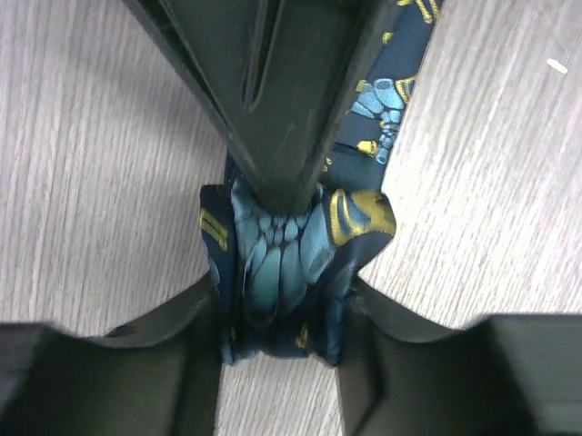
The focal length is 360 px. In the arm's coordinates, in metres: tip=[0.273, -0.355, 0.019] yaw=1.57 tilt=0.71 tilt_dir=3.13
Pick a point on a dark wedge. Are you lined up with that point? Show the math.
Dark wedge: at (283, 119)
Where the gripper would land, going straight down: (283, 263)
Offset right in the picture ≈ 0.000 m
Offset up in the picture ≈ 0.052 m
Picture right, in the arm's axes = (cos(yaw), sin(yaw)) = (cos(1.57), sin(1.57)) = (0.001, 1.000)
Picture up, in the arm's axes = (-sin(yaw), cos(yaw)) = (-1.000, 0.001)
Move = offset right × picture right + offset up × picture up = 0.000 × (0.001, 1.000) + 0.052 × (-1.000, 0.001) = (-0.052, 0.000) m
Target = tip + move = (0.273, -0.355) + (-0.052, 0.000) = (0.221, -0.355) m
Length of the move = √((-0.052)² + 0.000²) = 0.052 m
Lined up (within 0.02 m)? 0.052 ≥ 0.02, so no
